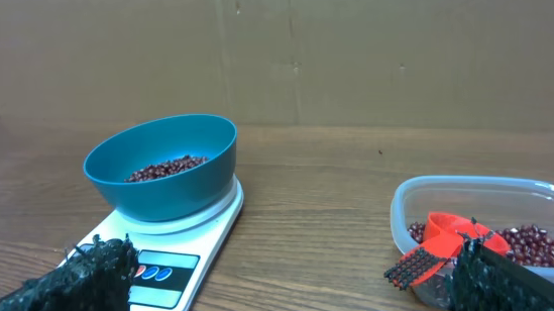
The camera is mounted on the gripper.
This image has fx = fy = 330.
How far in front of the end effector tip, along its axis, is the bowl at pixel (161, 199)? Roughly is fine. 0.19 m more.
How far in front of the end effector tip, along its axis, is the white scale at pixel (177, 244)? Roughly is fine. 0.19 m more.
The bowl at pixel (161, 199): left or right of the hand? Left for the bowl at pixel (161, 199).
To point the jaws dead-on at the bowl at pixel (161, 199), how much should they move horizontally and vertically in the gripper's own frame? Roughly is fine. Aligning the claw with the bowl at pixel (161, 199) in the gripper's frame takes 0.13 m left and 0.12 m down.
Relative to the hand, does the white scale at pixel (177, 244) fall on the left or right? I'm going with left.
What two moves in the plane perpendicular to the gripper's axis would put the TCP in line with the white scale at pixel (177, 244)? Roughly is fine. Move the gripper 0.13 m left and 0.17 m down.
